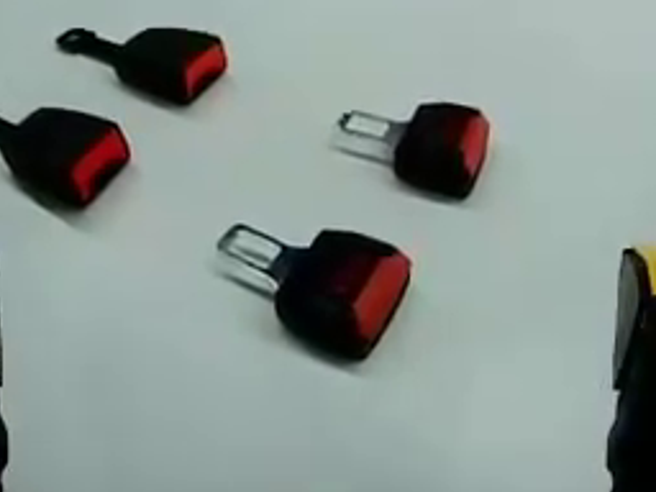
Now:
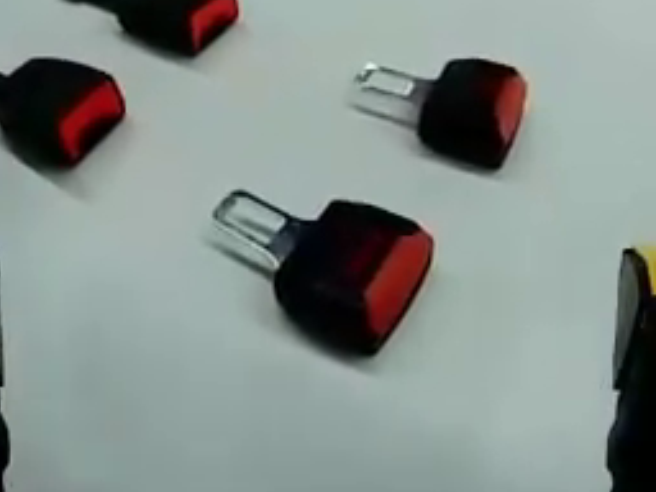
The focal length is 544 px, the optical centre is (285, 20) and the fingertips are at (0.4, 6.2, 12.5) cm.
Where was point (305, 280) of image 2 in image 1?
[302, 297]
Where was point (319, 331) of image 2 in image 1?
[314, 342]
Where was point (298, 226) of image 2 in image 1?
[293, 253]
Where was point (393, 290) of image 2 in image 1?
[377, 305]
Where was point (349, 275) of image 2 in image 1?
[339, 292]
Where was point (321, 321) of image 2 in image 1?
[317, 333]
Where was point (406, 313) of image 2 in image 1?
[389, 326]
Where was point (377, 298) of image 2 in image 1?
[364, 311]
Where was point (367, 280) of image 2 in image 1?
[355, 296]
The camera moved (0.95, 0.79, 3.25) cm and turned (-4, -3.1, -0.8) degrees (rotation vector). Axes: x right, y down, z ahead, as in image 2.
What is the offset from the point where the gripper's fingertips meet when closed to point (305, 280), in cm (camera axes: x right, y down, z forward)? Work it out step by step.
Match in image 1: (302, 297)
Lens distortion: too large to triangulate
Depth ≈ 18.0 cm
Right of the camera ≈ 0.7 cm
Down from the camera ≈ 9.4 cm
From the fingertips = (right, down, depth) - fingertips = (0.7, 9.4, 18.0) - (0.4, 6.2, 12.5) = (0.3, 3.2, 5.5) cm
Is that point where the fingertips would close? no
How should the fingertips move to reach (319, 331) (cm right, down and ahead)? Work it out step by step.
Match in image 1: (314, 342)
Lens distortion: too large to triangulate
Depth ≈ 18.0 cm
Right of the camera ≈ 1.3 cm
Down from the camera ≈ 11.7 cm
From the fingertips = (right, down, depth) - fingertips = (1.3, 11.7, 18.0) - (0.4, 6.2, 12.5) = (0.9, 5.5, 5.5) cm
Is that point where the fingertips would close? no
